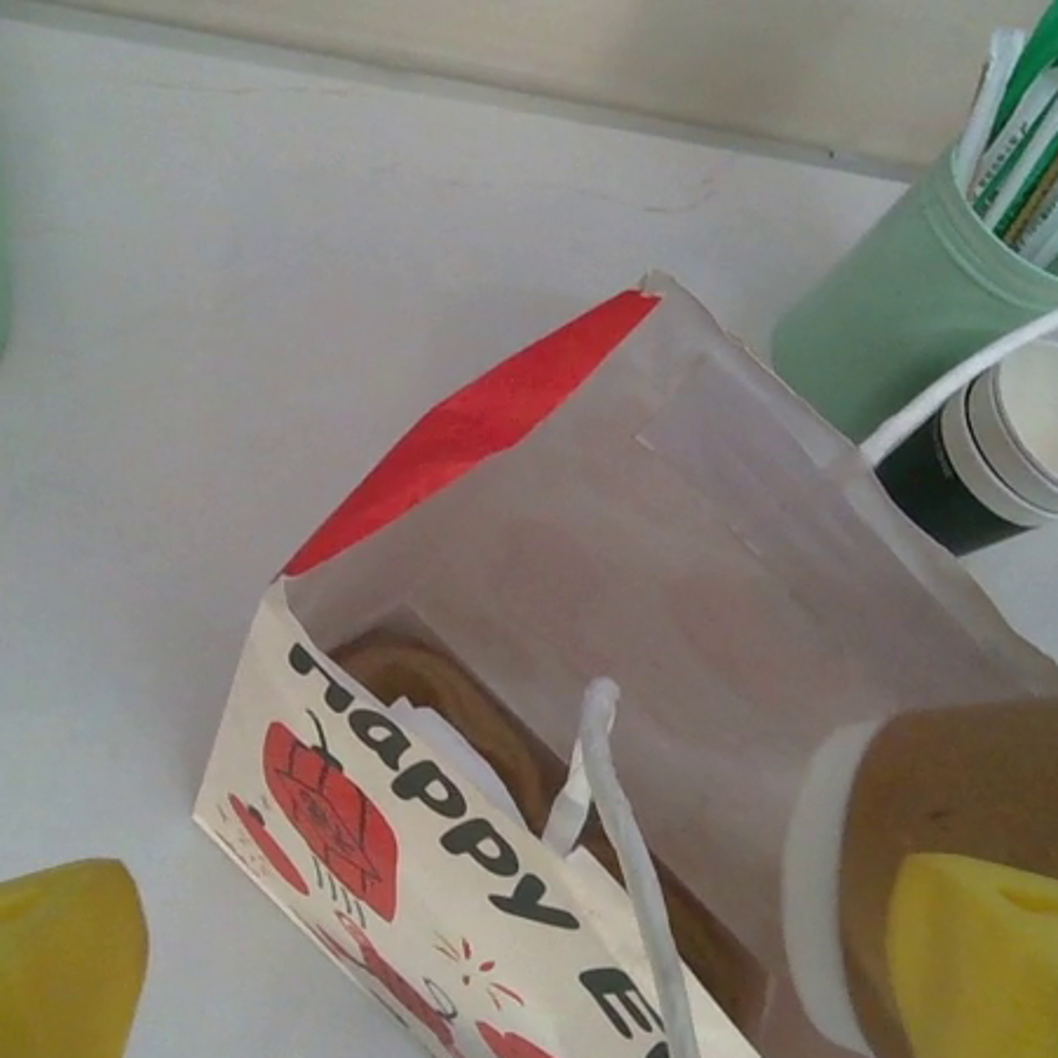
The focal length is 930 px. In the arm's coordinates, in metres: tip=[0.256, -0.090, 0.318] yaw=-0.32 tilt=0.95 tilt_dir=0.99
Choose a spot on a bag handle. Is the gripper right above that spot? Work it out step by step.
Bag handle: at (646, 892)
Spot straight below the gripper: (255, 983)
Error right in the image ~ 0.028 m
Error up in the image ~ 0.005 m
Image right, in the arm's axes = (cos(yaw), sin(yaw)) = (cos(-0.32), sin(-0.32)) = (0.949, -0.315)
Image up, in the arm's axes = (-sin(yaw), cos(yaw)) = (0.315, 0.949)
Move = error right * image right + error up * image up = 0.028 * (0.949, -0.315) + 0.005 * (0.315, 0.949) = (0.028, -0.004) m
New position = tip + move = (0.256, -0.090) + (0.028, -0.004) = (0.284, -0.094) m
Distance to move = sqrt(0.028**2 + (-0.004)**2) = 0.028 m
Lined up (within 0.02 m)? 0.028 >= 0.02, so no
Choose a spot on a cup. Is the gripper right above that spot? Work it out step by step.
Cup: at (1038, 444)
Spot straight below the gripper: (255, 983)
Error right in the image ~ 0.316 m
Error up in the image ~ 0.220 m
Image right, in the arm's axes = (cos(yaw), sin(yaw)) = (cos(-0.32), sin(-0.32)) = (0.949, -0.315)
Image up, in the arm's axes = (-sin(yaw), cos(yaw)) = (0.315, 0.949)
Move = error right * image right + error up * image up = 0.316 * (0.949, -0.315) + 0.220 * (0.315, 0.949) = (0.369, 0.109) m
New position = tip + move = (0.256, -0.090) + (0.369, 0.109) = (0.625, 0.019) m
Distance to move = sqrt(0.369**2 + 0.109**2) = 0.385 m
Lined up (within 0.02 m)? 0.385 >= 0.02, so no
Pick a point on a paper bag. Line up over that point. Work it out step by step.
Paper bag: at (629, 510)
Spot straight below the gripper: (255, 983)
Error right in the image ~ 0.077 m
Error up in the image ~ 0.120 m
Image right, in the arm's axes = (cos(yaw), sin(yaw)) = (cos(-0.32), sin(-0.32)) = (0.949, -0.315)
Image up, in the arm's axes = (-sin(yaw), cos(yaw)) = (0.315, 0.949)
Move = error right * image right + error up * image up = 0.077 * (0.949, -0.315) + 0.120 * (0.315, 0.949) = (0.111, 0.090) m
New position = tip + move = (0.256, -0.090) + (0.111, 0.090) = (0.367, 0.000) m
Distance to move = sqrt(0.111**2 + 0.090**2) = 0.143 m
Lined up already (within 0.02 m)? 0.143 >= 0.02, so no
